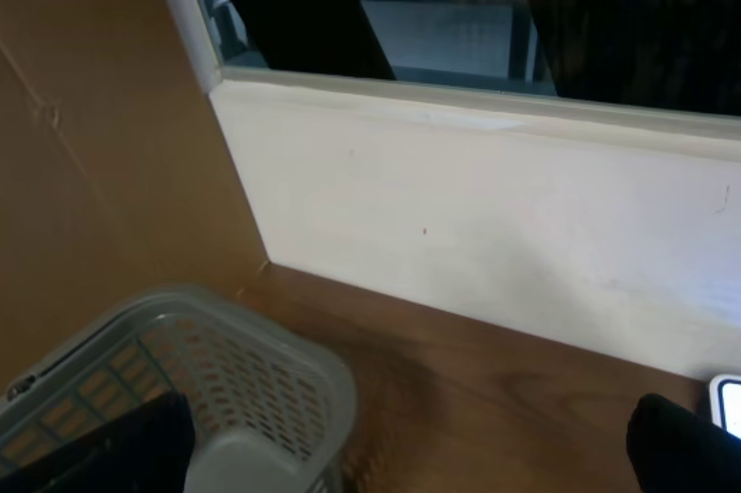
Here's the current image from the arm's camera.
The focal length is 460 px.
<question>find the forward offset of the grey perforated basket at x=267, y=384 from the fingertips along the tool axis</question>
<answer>Approx. 319 millimetres.</answer>
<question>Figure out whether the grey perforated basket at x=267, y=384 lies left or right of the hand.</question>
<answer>Left.</answer>
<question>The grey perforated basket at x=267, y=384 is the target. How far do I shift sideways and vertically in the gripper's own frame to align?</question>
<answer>Left 154 millimetres, then down 276 millimetres.</answer>
